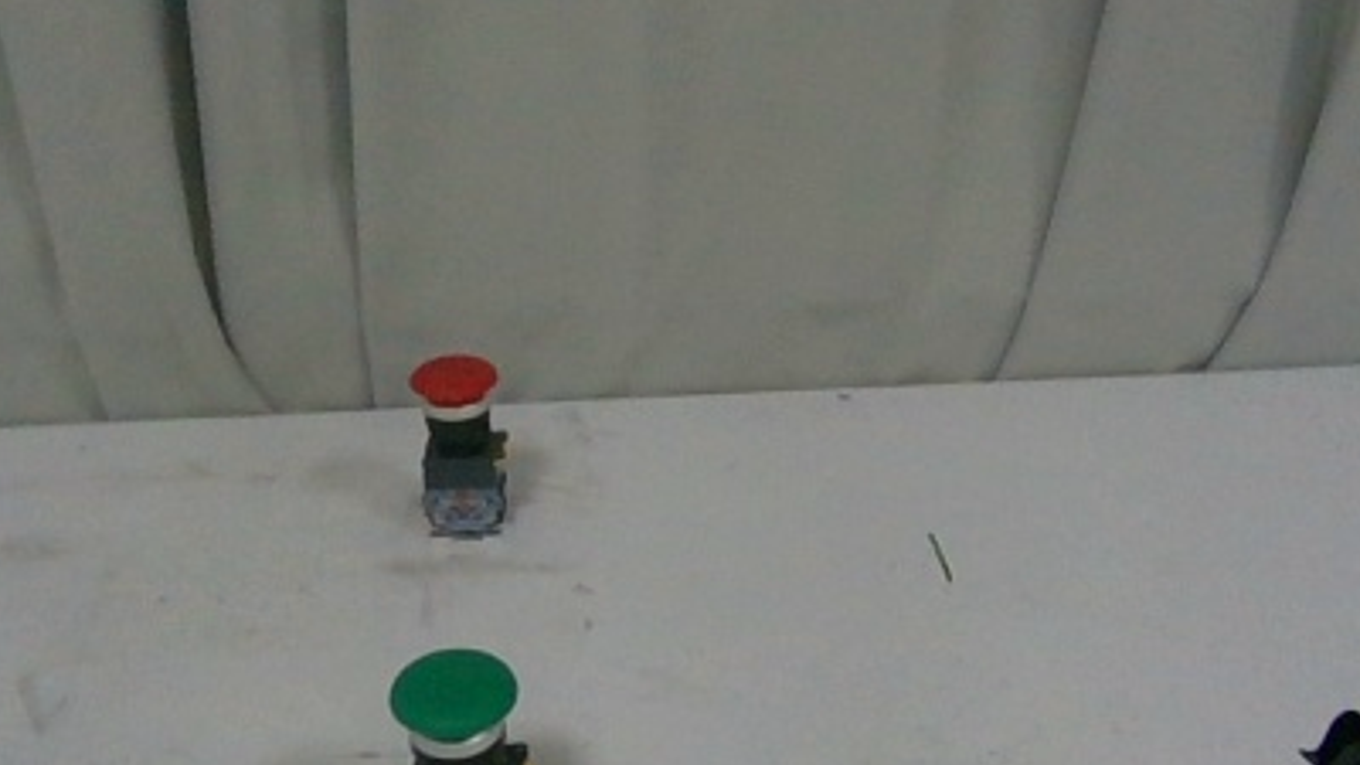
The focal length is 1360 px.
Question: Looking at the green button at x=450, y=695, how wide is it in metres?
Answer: 0.037 metres

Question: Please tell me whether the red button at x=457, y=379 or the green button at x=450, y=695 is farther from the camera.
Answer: the red button

